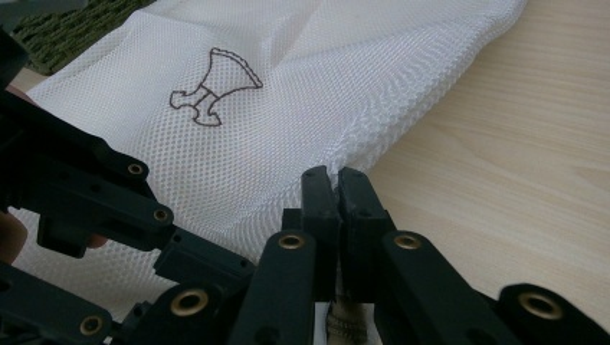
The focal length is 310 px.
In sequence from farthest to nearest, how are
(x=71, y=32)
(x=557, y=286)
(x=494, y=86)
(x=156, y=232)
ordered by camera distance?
1. (x=71, y=32)
2. (x=494, y=86)
3. (x=557, y=286)
4. (x=156, y=232)

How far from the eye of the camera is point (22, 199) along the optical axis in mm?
113

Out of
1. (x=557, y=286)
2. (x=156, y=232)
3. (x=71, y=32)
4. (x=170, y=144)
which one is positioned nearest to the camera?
(x=156, y=232)

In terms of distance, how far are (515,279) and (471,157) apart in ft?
0.259

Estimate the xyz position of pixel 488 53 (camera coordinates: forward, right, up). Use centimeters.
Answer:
(25.8, 15.3, 9.8)

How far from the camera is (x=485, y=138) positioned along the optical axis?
0.691 ft

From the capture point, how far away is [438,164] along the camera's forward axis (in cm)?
20.3

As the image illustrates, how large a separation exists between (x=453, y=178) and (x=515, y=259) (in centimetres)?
5.6

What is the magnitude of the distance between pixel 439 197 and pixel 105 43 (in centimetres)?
30.7

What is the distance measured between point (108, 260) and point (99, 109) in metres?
0.139

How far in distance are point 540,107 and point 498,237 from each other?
0.371 feet

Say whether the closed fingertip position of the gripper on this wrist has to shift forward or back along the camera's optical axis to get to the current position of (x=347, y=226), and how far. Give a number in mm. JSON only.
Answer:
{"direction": "back", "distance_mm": 34}

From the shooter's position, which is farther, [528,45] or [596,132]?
[528,45]

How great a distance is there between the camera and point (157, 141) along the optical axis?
191 millimetres

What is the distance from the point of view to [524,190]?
186mm

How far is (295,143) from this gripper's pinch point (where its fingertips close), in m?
0.103

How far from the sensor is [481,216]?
0.180 metres

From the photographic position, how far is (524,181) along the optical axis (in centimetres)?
18.9

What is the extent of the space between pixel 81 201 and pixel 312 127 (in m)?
0.140

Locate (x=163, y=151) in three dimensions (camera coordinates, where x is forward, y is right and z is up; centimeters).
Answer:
(18.7, -8.5, 1.2)

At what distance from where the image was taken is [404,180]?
0.200m

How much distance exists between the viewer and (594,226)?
0.169 m

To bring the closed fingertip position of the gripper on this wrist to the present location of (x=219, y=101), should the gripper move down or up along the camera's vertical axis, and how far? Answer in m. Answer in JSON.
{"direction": "up", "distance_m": 0.056}

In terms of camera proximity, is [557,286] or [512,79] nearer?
[557,286]

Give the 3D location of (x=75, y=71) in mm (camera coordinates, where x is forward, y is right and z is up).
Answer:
(270, -200, 88)

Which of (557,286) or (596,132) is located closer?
(557,286)

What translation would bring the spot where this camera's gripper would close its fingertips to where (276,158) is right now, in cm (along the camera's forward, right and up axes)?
(9.4, -2.7, 1.5)
